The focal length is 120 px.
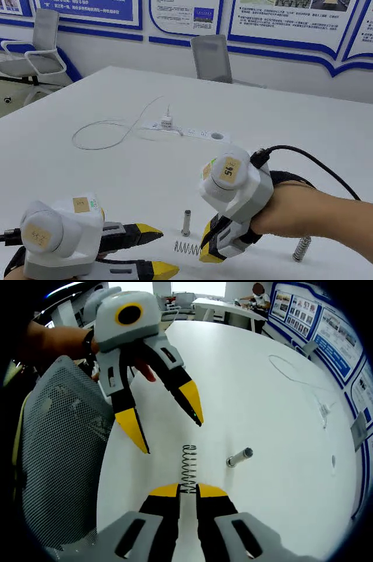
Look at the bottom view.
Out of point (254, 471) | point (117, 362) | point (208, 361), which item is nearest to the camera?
point (117, 362)

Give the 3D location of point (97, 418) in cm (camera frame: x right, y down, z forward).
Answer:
(-17.1, -1.6, 18.3)

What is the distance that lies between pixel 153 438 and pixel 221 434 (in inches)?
4.30

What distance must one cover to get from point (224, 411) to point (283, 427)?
0.138 meters

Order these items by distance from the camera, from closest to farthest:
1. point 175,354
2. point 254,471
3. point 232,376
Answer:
1. point 175,354
2. point 254,471
3. point 232,376

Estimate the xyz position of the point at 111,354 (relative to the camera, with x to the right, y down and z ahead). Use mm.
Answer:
(-88, -82, 102)

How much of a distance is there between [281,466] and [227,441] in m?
0.118

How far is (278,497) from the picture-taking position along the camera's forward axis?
14.3 cm

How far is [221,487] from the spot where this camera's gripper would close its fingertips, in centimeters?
5.9

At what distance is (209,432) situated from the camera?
0.639ft

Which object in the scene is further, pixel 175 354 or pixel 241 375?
pixel 241 375

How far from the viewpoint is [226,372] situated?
26.4 cm

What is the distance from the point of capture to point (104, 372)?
0.100 metres

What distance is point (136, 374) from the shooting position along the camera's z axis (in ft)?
0.847

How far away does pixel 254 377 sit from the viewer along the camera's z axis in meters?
0.262

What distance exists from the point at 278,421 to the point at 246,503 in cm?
17.4

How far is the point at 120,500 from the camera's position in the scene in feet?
0.465

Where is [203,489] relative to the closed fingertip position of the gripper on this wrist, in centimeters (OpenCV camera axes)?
(0.8, -0.8, -2.8)

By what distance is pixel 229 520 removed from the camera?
0.049 meters

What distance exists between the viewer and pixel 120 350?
10.7 centimetres

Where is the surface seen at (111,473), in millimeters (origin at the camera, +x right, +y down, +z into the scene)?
(-124, 74, 160)

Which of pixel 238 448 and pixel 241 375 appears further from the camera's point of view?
pixel 241 375

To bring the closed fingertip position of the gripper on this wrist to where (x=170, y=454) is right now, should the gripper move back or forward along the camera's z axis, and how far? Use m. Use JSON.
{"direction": "forward", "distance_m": 0.052}

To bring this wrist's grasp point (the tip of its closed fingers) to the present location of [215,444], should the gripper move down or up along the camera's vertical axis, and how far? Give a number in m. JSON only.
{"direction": "up", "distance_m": 0.034}

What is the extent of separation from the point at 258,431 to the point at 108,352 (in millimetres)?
257

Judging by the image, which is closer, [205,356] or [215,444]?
[215,444]

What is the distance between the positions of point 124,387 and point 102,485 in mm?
161
